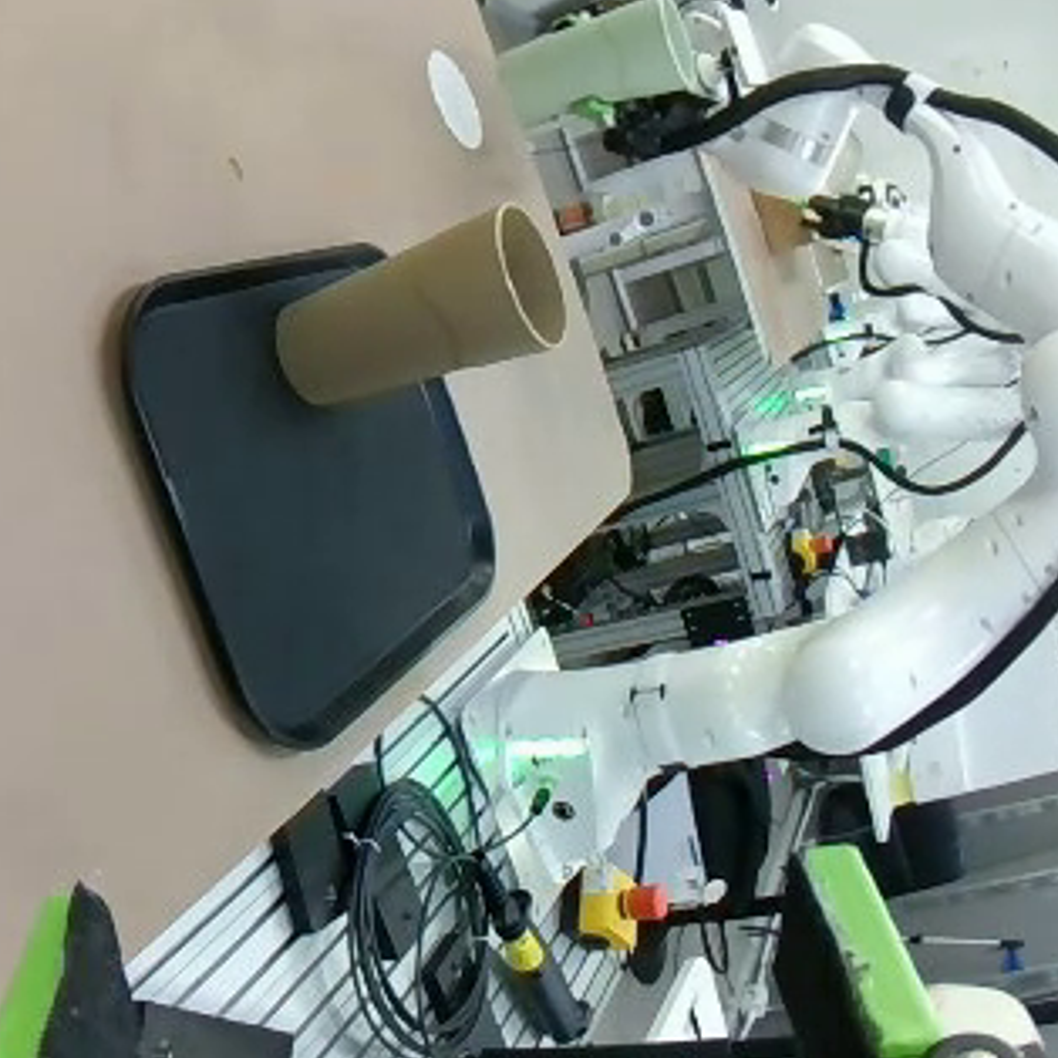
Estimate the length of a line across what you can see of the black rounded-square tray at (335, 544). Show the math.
Physical span ≈ 26.6 cm
Opposite edges: (241, 267), (388, 686)
Span in pixels = sqrt((388 - 241)^2 + (686 - 267)^2) = 444 px
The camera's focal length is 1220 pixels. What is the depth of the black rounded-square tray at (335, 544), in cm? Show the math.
Depth = focal length * physical span / span in pixels = 1220 * 26.6 / 444 = 73.1 cm
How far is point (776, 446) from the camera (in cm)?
244.8
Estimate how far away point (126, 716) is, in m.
0.551
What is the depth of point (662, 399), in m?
2.835
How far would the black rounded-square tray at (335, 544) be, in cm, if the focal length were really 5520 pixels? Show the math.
Depth = focal length * physical span / span in pixels = 5520 * 26.6 / 444 = 330.7 cm
